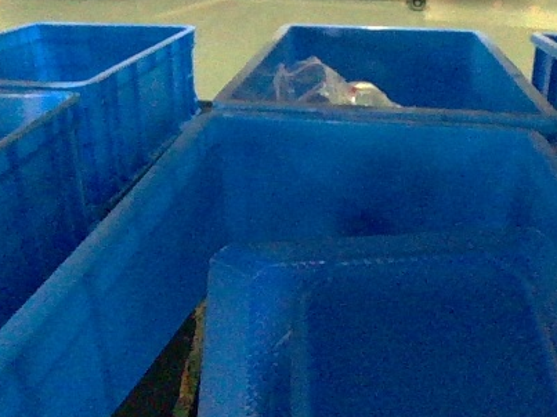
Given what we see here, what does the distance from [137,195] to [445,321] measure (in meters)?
0.338

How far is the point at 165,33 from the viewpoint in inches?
39.44

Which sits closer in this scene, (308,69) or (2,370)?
(2,370)

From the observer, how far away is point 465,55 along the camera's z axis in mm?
910

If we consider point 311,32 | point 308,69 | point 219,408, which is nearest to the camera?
point 219,408

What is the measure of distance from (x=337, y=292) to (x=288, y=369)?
11 mm

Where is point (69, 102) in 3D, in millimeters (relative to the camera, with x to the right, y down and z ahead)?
(-212, -109, 584)

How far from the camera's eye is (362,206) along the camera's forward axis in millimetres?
562

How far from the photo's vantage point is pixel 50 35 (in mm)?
1037

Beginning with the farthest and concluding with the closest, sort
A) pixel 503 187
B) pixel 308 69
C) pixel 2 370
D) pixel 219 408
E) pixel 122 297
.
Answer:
1. pixel 308 69
2. pixel 503 187
3. pixel 122 297
4. pixel 2 370
5. pixel 219 408

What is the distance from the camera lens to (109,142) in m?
0.711

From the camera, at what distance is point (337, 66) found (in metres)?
0.975

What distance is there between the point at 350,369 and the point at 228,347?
1.4cm

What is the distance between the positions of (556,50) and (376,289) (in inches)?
33.61

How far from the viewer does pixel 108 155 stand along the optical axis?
0.710 m

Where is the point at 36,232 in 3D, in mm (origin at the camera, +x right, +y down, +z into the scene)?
(-225, 22, 543)

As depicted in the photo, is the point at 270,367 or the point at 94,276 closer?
the point at 270,367

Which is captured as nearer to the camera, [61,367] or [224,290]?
[224,290]

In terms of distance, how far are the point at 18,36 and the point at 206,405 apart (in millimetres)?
1063

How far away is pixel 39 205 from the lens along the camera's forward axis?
21.50 inches

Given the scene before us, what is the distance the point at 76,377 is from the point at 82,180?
1.186ft

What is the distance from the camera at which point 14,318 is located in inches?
10.68

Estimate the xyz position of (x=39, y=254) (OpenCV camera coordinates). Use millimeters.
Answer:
(-225, 43, 551)
